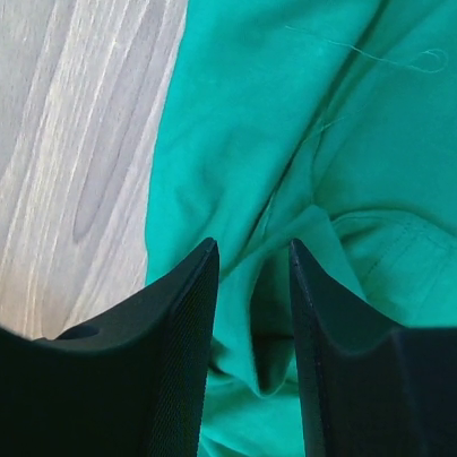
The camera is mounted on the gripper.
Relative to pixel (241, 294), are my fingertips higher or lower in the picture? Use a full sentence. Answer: The fingertips are higher in the picture.
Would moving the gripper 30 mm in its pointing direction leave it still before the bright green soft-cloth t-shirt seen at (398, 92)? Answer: yes
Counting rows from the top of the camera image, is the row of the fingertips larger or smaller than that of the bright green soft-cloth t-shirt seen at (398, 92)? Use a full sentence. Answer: The row number is larger for the fingertips.
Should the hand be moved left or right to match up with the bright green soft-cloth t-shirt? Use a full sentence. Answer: Measured against the claw, the bright green soft-cloth t-shirt lies right.
